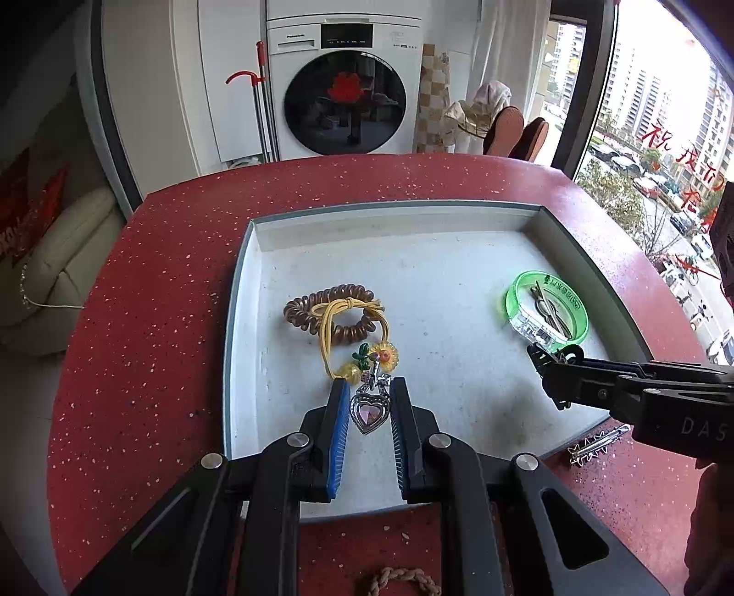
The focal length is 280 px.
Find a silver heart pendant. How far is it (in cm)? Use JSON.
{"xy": [370, 411], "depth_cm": 12.5}
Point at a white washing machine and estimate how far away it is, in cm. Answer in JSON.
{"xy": [345, 75], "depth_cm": 79.9}
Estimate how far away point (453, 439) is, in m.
0.08
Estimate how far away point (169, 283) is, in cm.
21.4
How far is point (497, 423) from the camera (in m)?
0.15
